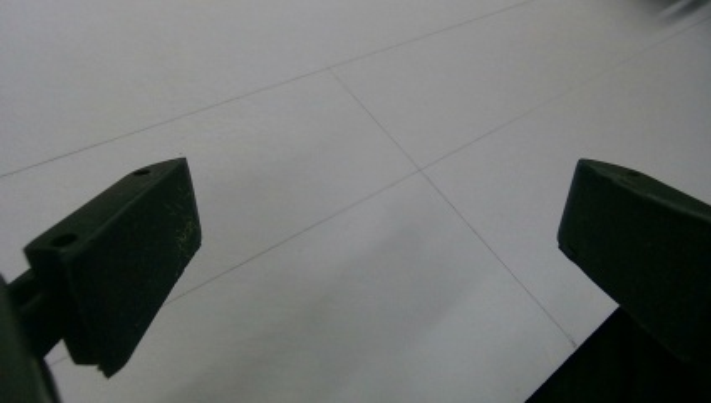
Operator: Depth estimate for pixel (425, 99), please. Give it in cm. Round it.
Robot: Approximately 23 centimetres
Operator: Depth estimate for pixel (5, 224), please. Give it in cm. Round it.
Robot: Approximately 15 centimetres
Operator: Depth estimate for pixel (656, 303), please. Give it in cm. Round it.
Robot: Approximately 6 centimetres
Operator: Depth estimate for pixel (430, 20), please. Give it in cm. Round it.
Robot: Approximately 27 centimetres
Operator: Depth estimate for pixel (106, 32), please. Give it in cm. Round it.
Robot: Approximately 22 centimetres
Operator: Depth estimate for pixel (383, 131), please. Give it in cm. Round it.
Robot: Approximately 21 centimetres
